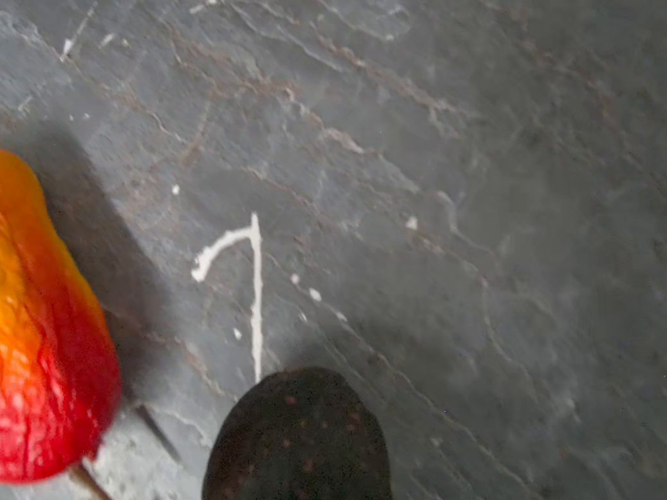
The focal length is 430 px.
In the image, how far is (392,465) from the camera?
0.119 meters

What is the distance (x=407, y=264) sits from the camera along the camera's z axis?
12.5 centimetres

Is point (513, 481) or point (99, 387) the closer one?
point (99, 387)

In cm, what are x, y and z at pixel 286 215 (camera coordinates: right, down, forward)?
(-1.4, -0.9, 12.6)

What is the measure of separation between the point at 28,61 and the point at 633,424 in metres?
0.201

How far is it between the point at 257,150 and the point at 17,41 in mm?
79

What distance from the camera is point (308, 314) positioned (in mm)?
123

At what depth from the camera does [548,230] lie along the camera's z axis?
0.128 meters

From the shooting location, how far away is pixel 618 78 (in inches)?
5.24

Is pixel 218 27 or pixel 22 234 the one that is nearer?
pixel 22 234

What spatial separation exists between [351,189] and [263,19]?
0.054m

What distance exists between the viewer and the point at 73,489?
4.54 inches

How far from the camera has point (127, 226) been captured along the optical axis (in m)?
0.124

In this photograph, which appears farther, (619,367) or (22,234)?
(619,367)

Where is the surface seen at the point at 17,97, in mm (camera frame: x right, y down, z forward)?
(-95, -42, 126)

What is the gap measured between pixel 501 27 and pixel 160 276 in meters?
0.119

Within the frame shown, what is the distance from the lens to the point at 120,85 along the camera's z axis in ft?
0.419

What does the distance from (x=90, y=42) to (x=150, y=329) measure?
0.268ft

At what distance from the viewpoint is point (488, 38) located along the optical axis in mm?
133

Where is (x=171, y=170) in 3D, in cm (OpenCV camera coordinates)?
(-4.8, -2.1, 12.6)

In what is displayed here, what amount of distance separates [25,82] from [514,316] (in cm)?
15.7
